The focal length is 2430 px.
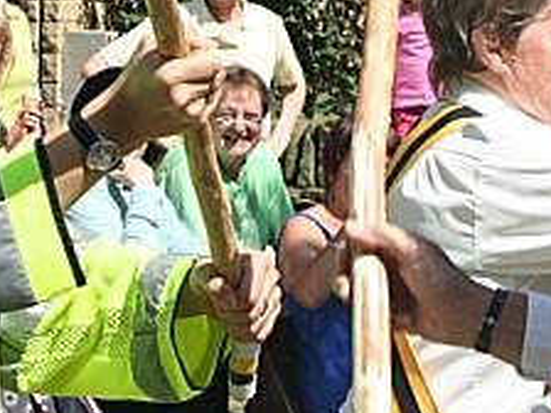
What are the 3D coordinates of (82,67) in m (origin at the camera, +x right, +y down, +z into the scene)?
(-0.78, -0.56, 9.78)

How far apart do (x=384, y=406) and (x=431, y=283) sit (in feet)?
0.84

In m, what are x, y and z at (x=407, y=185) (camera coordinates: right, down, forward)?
(0.21, -0.03, 3.89)

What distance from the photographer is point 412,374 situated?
390 cm

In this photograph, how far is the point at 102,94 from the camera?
2964mm

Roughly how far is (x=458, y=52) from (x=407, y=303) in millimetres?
1079

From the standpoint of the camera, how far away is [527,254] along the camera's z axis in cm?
384

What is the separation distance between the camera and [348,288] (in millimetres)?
3185

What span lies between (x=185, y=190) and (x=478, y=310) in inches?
186

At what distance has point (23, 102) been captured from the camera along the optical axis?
25.2ft

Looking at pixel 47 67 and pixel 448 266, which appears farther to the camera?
pixel 47 67

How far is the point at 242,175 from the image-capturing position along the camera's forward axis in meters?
7.91

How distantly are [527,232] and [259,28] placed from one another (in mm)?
5774

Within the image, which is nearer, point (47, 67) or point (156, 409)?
point (156, 409)

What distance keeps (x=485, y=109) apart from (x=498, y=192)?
0.25 metres

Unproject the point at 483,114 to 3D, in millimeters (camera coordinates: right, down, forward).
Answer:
(343, -153, 4021)

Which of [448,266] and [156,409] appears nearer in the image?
[448,266]

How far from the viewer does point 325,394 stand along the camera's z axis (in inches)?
250

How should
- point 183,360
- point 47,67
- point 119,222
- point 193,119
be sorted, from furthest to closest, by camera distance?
point 47,67 → point 119,222 → point 183,360 → point 193,119

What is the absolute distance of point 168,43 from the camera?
113 inches

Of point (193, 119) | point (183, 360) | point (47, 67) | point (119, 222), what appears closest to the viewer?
point (193, 119)

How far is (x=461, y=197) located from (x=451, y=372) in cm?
31

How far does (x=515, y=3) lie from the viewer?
4.19 metres
